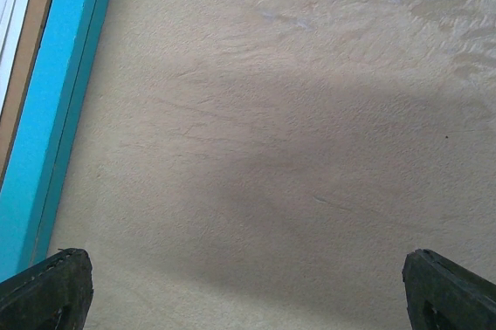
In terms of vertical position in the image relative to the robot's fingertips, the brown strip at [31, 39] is further up.
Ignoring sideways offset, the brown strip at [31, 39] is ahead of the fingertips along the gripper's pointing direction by 12 cm.
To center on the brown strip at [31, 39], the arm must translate left.
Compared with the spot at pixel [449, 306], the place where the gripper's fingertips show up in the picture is higher.
